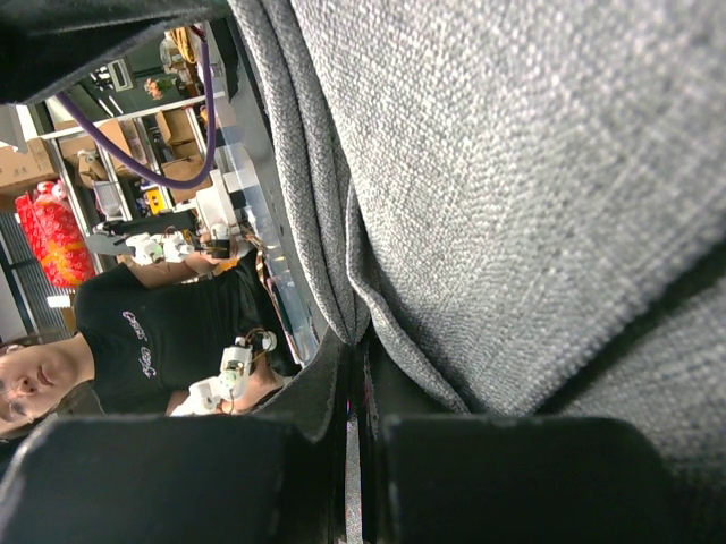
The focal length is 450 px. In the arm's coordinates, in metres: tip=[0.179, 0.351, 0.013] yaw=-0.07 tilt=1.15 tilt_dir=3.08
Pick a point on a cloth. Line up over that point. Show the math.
Cloth: at (503, 180)
Where the gripper would land: (361, 332)
Offset right in the picture ≈ 0.041 m
Offset up in the picture ≈ 0.094 m
Picture right, in the arm's axes = (cos(yaw), sin(yaw)) = (cos(-0.07), sin(-0.07)) = (0.998, -0.070)
Picture up, in the arm's axes = (-sin(yaw), cos(yaw)) = (0.070, 0.998)
Move = offset right * picture right + offset up * picture up = 0.041 * (0.998, -0.070) + 0.094 * (0.070, 0.998) = (0.047, 0.091) m
Target = tip + move = (0.179, 0.351) + (0.047, 0.091) = (0.226, 0.442) m
Length of the move = sqrt(0.047^2 + 0.091^2) = 0.102 m
Lined up before the move (within 0.02 m)? 0.102 >= 0.02, so no
